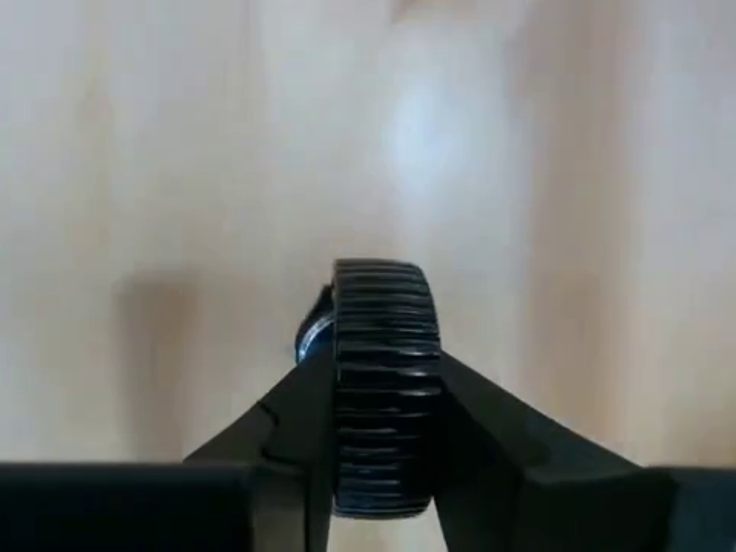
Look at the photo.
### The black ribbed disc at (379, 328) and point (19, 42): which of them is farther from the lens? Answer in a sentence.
Between the black ribbed disc at (379, 328) and point (19, 42), the more distant from the lens is point (19, 42).

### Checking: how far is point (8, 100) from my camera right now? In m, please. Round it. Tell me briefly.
In camera coordinates, point (8, 100) has a depth of 0.13m.

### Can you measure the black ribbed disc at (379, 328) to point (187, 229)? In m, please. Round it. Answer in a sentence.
The estimated distance from point (187, 229) to the black ribbed disc at (379, 328) is 0.08m.

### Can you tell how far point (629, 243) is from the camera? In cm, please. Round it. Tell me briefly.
Along the camera's viewing axis, point (629, 243) is 18cm out.

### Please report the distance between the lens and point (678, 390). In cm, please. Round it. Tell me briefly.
Point (678, 390) appears at a camera distance of 19cm.

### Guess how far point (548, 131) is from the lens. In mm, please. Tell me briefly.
Measured from the camera, point (548, 131) is 167mm away.

